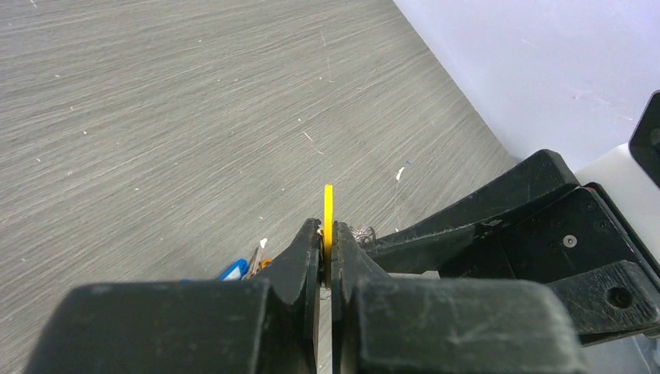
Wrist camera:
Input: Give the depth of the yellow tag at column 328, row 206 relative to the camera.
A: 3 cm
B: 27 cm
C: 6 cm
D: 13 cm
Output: D
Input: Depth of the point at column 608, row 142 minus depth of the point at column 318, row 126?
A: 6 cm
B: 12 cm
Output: B
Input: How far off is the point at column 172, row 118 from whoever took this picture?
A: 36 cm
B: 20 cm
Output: A
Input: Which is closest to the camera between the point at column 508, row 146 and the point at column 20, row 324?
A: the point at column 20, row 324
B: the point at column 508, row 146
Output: A
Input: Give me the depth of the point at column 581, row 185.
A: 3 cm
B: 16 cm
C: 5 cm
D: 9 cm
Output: B
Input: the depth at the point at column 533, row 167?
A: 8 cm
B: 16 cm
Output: B
